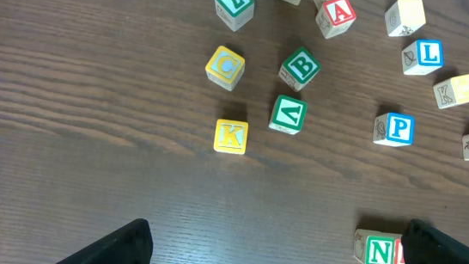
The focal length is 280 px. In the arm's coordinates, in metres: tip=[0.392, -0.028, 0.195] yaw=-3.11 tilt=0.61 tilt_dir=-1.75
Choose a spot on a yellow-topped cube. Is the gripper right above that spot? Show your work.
Yellow-topped cube: pixel (232, 129)
Spot straight below the gripper: (245, 196)
Offset right in the image ≈ -0.015 m
Offset up in the image ≈ 0.066 m
Image right, in the arm's axes = (cos(yaw), sin(yaw)) = (cos(-3.11), sin(-3.11)) = (-1.000, -0.032)
Image up, in the arm's axes = (-sin(yaw), cos(yaw)) = (0.032, -1.000)
Move = offset right × image right + offset up × image up = -0.015 × (-1.000, -0.032) + 0.066 × (0.032, -1.000) = (0.017, -0.066) m
Target = tip + move = (0.392, -0.028) + (0.017, -0.066) = (0.409, -0.094) m
Distance to move = √(0.017² + (-0.066)²) = 0.068 m
Lined up (within 0.02 m)? 0.068 ≥ 0.02, so no
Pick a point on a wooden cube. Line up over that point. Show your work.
Wooden cube: pixel (405, 15)
Spot straight below the gripper: (245, 196)
Offset right in the image ≈ 0.171 m
Offset up in the image ≈ 0.198 m
Image right, in the arm's axes = (cos(yaw), sin(yaw)) = (cos(-3.11), sin(-3.11)) = (-1.000, -0.032)
Image up, in the arm's axes = (-sin(yaw), cos(yaw)) = (0.032, -1.000)
Move = offset right × image right + offset up × image up = 0.171 × (-1.000, -0.032) + 0.198 × (0.032, -1.000) = (-0.165, -0.203) m
Target = tip + move = (0.392, -0.028) + (-0.165, -0.203) = (0.227, -0.231) m
Distance to move = √((-0.165)² + (-0.203)²) = 0.262 m
Lined up already (within 0.02 m)? 0.262 ≥ 0.02, so no
